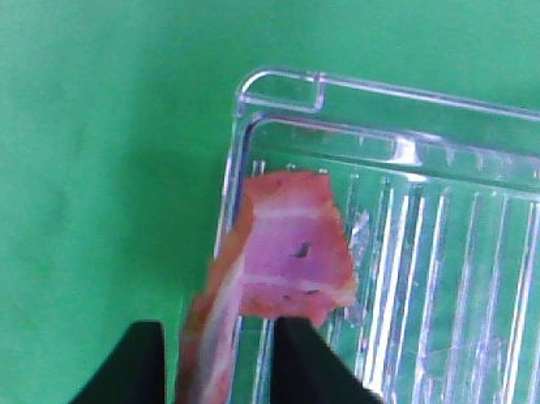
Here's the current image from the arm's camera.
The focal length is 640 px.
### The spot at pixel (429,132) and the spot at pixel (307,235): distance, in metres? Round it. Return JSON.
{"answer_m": 0.05}

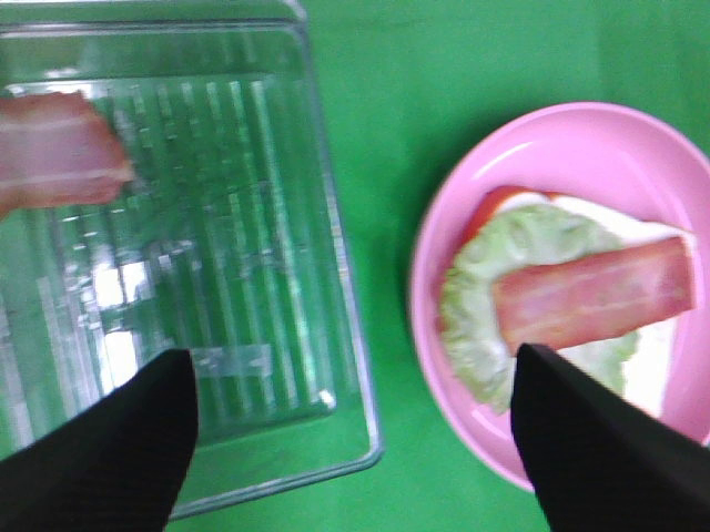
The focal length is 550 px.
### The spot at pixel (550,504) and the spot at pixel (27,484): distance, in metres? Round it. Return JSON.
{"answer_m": 0.09}

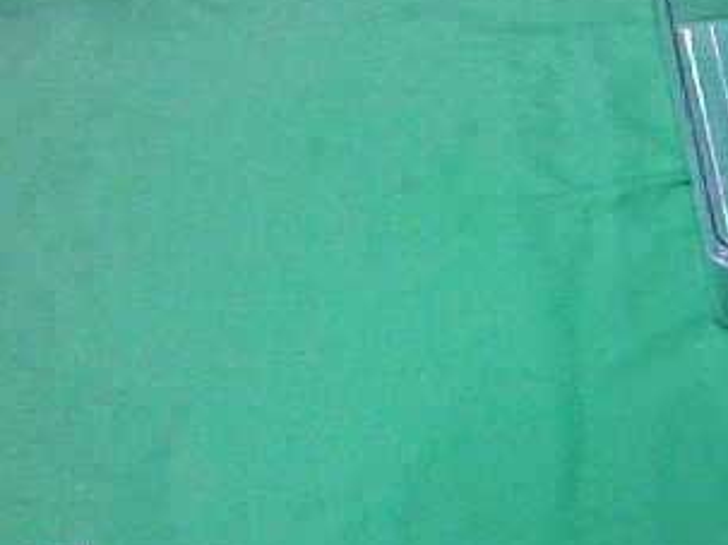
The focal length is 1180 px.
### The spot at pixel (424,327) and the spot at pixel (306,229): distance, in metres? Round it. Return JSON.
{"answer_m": 0.07}

